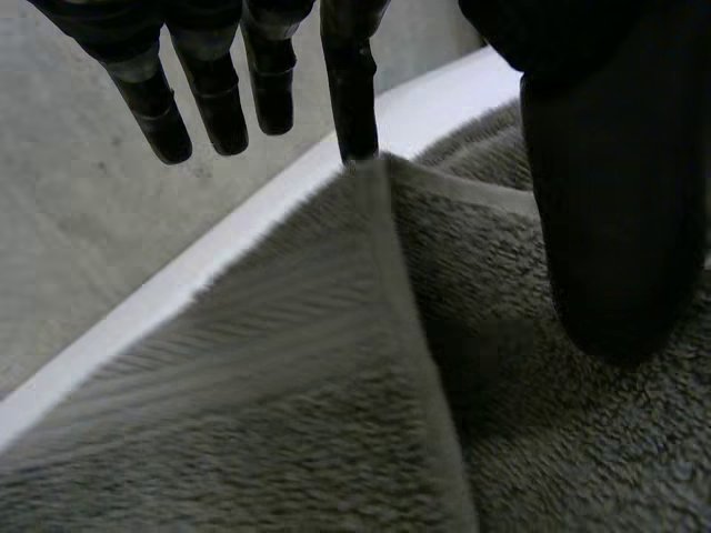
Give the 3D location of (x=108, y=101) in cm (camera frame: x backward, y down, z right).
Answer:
(-56.9, -22.2, -32.7)

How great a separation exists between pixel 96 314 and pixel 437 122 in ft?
1.69

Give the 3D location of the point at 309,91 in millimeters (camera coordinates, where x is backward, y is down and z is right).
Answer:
(-812, -334, -88)

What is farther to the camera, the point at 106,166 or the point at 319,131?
the point at 319,131

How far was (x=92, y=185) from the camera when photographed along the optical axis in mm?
552

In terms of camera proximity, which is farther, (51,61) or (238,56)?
(238,56)

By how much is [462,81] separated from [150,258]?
53.9 centimetres

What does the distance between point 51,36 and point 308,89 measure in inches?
15.83

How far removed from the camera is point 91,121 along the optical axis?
55.5cm

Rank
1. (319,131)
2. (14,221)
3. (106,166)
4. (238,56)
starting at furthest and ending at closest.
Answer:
(319,131), (238,56), (106,166), (14,221)

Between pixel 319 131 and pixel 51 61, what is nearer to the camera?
pixel 51 61

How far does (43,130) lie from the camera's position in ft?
1.70

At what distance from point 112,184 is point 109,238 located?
0.07 m

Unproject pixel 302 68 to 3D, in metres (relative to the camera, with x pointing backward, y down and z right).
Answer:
(-0.802, -0.373, -0.099)

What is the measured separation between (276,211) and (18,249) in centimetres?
30.0

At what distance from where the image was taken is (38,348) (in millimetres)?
504

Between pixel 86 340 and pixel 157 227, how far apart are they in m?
0.18

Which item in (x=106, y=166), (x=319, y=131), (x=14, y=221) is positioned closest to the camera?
(x=14, y=221)

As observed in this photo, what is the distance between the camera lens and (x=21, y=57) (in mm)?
508

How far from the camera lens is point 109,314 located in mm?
549

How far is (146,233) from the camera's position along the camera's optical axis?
1.955ft

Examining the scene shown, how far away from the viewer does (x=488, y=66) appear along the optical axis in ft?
2.24

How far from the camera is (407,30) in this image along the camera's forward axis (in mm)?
1027
